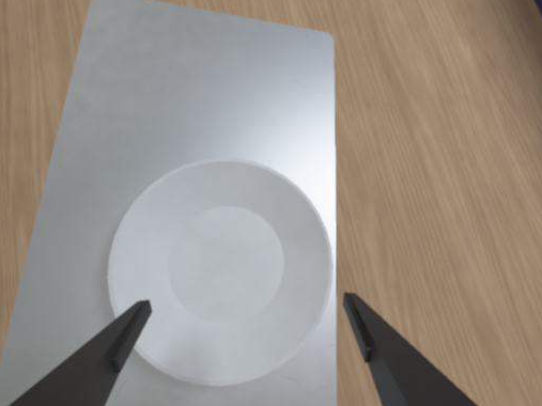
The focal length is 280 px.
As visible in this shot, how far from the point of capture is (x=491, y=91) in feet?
1.102

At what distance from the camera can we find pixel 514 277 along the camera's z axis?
283mm

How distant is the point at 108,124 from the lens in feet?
0.817

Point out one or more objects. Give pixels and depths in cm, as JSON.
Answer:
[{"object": "plate", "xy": [222, 270], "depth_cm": 23.3}]

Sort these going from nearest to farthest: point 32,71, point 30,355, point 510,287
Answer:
point 30,355
point 32,71
point 510,287

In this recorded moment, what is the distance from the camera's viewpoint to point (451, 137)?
310 mm

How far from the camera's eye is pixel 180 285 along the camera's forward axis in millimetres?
225

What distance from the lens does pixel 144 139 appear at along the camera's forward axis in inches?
9.91

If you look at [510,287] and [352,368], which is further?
[510,287]

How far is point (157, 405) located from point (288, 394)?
10.0 centimetres

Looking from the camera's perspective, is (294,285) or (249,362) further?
(294,285)

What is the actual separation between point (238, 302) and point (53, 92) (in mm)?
248

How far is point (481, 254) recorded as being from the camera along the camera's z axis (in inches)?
11.14

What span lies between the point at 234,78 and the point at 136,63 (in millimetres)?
94

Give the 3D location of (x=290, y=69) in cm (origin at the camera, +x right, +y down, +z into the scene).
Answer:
(2.0, -14.2, 29.4)

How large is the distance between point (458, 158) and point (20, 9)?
1.520 feet

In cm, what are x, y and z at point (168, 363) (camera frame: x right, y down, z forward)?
(-7.3, 11.3, 19.5)

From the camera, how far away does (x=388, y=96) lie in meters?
0.308
